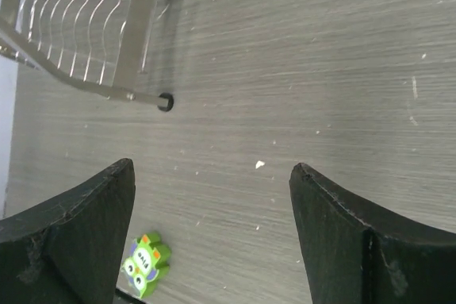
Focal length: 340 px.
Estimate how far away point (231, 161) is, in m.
0.365
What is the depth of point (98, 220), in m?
0.103
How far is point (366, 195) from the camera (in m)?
0.281
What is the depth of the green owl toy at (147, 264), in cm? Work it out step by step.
True span ~ 5.6 cm
Edge pixels: (132, 241), (158, 280)
Apparent span = sqrt((158 - 132)**2 + (280 - 241)**2) = 47 px
Distance from the camera = focal length * true span / apparent span = 340 * 5.6 / 47 = 40.5 cm
